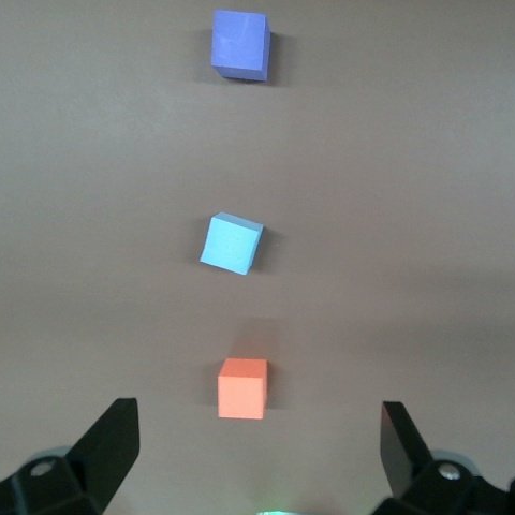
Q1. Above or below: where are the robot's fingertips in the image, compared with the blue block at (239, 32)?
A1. In the image, the robot's fingertips are below the blue block at (239, 32).

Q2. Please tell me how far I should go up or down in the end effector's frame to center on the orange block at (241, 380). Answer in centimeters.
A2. It's 15.3 centimeters down in the gripper's frame.

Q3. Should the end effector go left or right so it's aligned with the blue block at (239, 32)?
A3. Left, no doubt.

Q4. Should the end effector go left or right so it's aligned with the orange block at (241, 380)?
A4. Left, no doubt.

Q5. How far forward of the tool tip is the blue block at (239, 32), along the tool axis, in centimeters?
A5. The blue block at (239, 32) is 34.1 centimeters ahead.

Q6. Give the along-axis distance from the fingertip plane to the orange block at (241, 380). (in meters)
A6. Roughly 0.392 meters ahead of the tips.

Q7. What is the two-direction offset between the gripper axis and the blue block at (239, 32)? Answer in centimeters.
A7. It's 4.5 centimeters left and 28.0 centimeters up.

